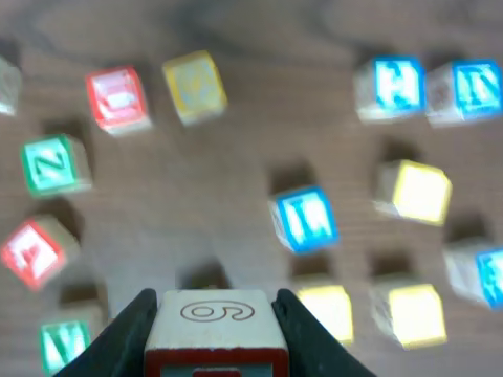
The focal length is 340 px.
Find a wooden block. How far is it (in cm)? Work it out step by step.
Position in the image: (216, 333)
Opposite edges: (150, 333), (282, 333)
Size in the image = 282 - 150 = 132 px
Real size ≈ 2.9 cm
Depth = focal length × real size / size in the image = 340 × 2.9 / 132 = 7.5 cm
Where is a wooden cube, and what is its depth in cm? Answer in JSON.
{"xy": [42, 247], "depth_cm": 20.3}
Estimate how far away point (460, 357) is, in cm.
24.6
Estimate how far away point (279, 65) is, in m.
0.24
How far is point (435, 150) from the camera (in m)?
0.24
